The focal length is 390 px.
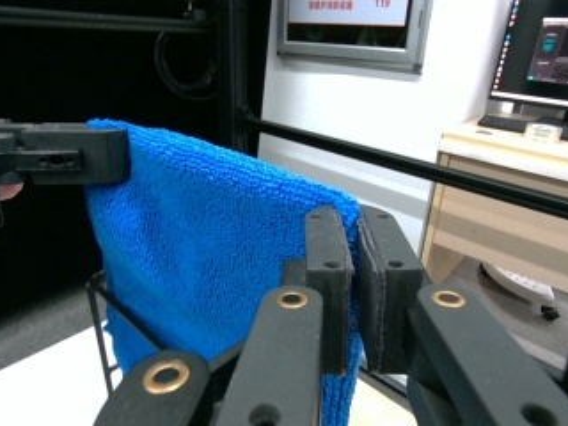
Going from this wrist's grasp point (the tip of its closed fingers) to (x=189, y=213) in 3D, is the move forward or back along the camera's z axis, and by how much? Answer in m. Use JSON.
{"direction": "forward", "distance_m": 0.059}

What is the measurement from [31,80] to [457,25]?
1245 millimetres

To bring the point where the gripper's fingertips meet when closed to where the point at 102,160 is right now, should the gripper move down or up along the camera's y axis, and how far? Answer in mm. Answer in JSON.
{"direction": "up", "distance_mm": 30}

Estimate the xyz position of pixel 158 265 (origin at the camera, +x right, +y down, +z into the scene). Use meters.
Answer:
(-0.060, 0.025, 0.190)

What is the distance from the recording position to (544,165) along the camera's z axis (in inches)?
40.71

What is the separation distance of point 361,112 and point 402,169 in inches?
17.36

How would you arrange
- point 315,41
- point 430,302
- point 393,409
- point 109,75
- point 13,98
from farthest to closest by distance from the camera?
point 315,41, point 109,75, point 13,98, point 393,409, point 430,302

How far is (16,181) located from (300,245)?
12.7 centimetres

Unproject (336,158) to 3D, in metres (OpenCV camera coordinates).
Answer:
(0.215, -0.220, 1.559)

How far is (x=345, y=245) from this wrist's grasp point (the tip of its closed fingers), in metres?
0.024

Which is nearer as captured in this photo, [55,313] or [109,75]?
[109,75]

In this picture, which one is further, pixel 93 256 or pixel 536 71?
pixel 93 256

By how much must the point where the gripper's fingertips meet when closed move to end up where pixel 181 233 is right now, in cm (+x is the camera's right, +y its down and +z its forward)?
(-6.2, 0.3, 6.5)

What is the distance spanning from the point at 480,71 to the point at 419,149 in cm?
38.2

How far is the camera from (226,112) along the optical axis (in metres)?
1.456

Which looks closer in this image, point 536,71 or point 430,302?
point 430,302

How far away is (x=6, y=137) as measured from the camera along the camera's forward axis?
0.538ft

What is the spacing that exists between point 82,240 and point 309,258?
1644 millimetres

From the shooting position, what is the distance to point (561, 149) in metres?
1.077

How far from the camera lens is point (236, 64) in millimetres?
1388

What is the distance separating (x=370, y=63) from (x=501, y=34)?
0.530 m

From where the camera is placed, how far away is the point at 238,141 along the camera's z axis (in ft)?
4.901

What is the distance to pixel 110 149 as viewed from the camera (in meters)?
0.177

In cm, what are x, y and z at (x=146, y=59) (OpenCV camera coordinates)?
(-45.9, -51.6, 132.5)

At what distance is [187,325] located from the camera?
18.6 centimetres

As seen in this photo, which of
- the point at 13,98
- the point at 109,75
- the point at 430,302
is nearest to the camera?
the point at 430,302

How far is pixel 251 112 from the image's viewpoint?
145.3cm
